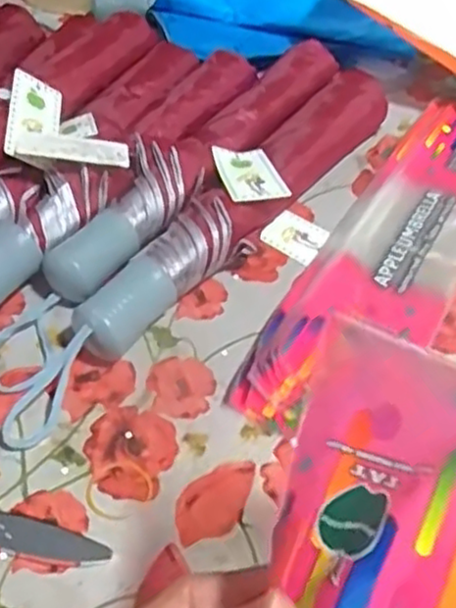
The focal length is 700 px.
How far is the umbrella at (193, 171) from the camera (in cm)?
53.8
